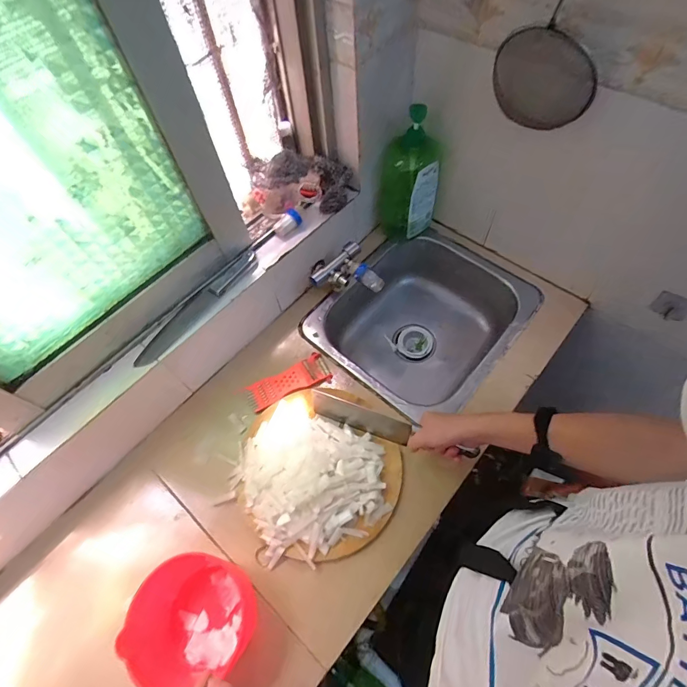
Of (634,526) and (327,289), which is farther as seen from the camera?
(327,289)

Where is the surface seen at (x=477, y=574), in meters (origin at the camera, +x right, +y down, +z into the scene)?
(0.164, 0.283, 0.482)

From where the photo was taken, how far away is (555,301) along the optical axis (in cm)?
83.5

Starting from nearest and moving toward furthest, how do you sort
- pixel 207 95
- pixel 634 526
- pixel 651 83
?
pixel 634 526, pixel 651 83, pixel 207 95

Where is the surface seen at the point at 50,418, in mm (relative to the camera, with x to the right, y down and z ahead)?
(-465, 120, 626)

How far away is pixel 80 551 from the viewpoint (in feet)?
2.274

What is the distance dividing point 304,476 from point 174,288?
39.0 centimetres

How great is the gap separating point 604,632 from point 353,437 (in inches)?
18.06

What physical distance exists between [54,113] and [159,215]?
0.181m

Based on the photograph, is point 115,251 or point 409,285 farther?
point 409,285

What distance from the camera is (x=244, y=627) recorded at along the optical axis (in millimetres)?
593

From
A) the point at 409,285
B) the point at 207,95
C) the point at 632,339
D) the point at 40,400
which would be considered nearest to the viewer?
the point at 40,400

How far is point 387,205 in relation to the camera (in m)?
0.853

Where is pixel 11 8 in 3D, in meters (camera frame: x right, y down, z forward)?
(-0.310, -0.313, 0.368)

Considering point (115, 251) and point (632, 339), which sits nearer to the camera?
point (115, 251)

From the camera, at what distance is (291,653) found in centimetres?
58.2

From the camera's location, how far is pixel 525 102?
619mm

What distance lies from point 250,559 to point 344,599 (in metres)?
0.163

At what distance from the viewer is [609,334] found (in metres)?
0.765

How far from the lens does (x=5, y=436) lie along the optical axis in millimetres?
613

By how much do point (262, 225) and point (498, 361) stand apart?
557mm

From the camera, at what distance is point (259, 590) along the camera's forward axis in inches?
24.51

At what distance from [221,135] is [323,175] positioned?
0.670ft
